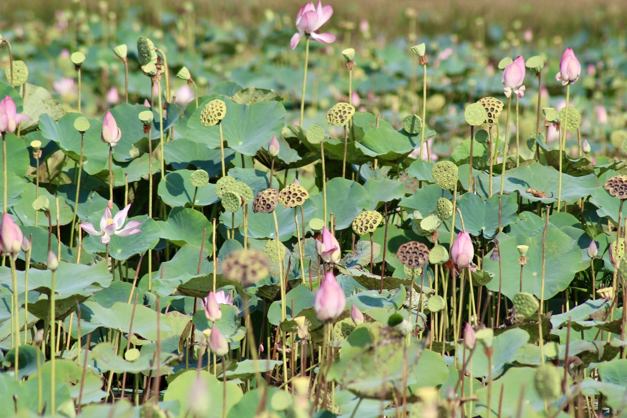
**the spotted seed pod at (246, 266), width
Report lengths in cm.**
~8.8 cm.

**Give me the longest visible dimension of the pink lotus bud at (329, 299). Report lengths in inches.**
~3.7 in.

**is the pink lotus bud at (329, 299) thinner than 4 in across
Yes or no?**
Yes.

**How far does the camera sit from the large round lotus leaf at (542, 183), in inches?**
~106.6 in.

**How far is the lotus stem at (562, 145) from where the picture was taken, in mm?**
~2717 mm.

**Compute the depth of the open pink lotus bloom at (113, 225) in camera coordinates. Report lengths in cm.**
~230.3 cm.

